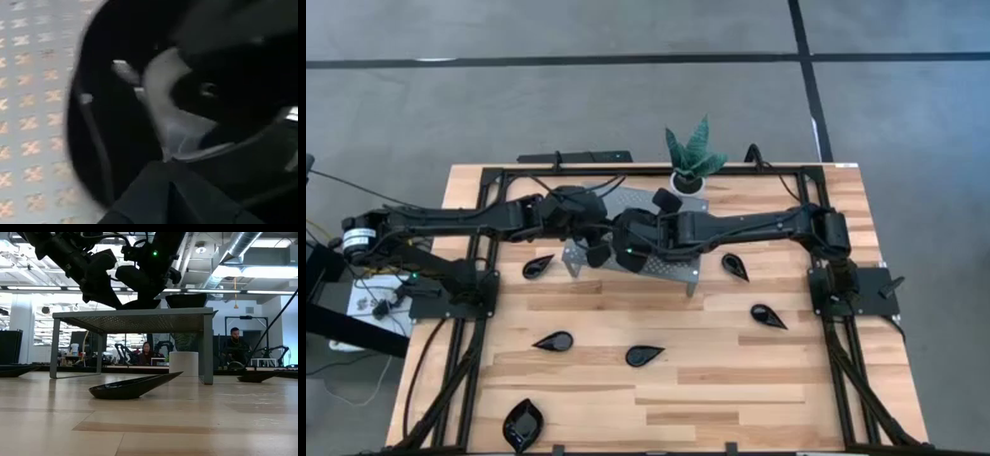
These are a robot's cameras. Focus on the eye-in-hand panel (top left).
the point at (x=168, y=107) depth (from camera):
14 centimetres
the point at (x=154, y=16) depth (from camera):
15 centimetres
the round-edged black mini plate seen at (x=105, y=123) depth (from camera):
13 centimetres
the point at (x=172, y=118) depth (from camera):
14 centimetres
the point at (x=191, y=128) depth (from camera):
14 centimetres
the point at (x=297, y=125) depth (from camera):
12 centimetres
